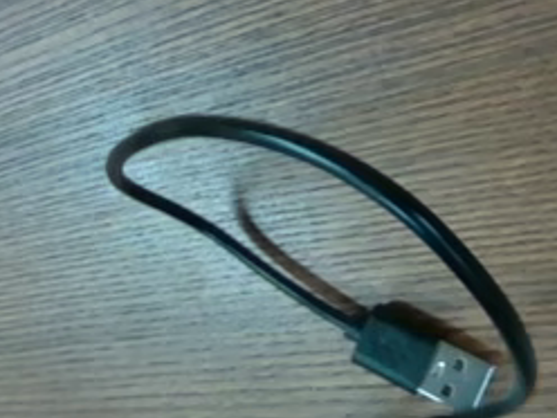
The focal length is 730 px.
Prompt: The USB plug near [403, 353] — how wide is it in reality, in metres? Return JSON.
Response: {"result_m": 0.014}

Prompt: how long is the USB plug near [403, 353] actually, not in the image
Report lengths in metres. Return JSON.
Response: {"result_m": 0.030}

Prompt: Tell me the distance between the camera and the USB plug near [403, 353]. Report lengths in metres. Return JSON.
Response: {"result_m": 0.161}

